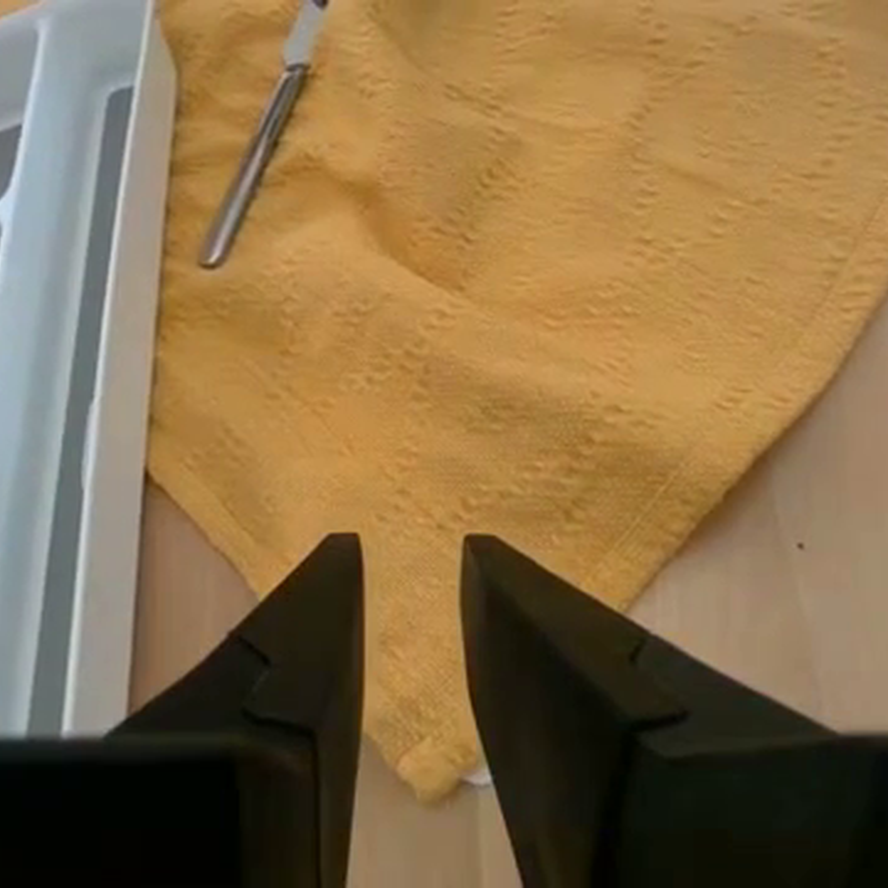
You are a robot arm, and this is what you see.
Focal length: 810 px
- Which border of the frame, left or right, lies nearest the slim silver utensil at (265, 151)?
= left
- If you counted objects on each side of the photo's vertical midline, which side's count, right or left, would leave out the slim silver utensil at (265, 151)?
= right
